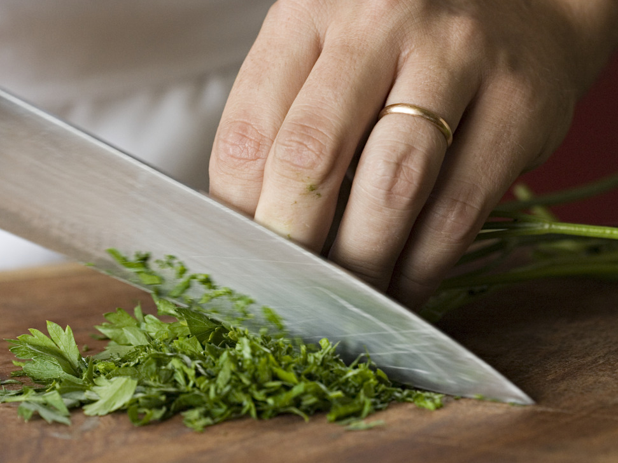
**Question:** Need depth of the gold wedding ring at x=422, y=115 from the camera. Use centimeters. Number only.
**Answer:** 32.5

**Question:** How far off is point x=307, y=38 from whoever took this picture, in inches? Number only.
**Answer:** 13.3

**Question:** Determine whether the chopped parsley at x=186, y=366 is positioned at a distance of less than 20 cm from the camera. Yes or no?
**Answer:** No.

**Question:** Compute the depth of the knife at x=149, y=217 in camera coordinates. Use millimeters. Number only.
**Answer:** 354

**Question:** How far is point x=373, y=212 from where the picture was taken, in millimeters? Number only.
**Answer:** 324

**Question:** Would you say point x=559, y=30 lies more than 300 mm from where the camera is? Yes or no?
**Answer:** Yes.

